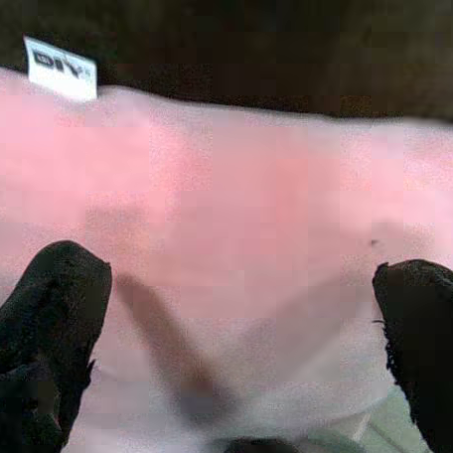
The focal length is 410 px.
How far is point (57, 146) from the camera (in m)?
0.14
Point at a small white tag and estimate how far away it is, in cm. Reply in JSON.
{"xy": [68, 74], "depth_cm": 13.6}
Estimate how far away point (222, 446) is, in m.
0.18
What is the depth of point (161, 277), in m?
0.14
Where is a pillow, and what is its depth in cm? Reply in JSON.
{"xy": [244, 226], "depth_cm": 13.3}
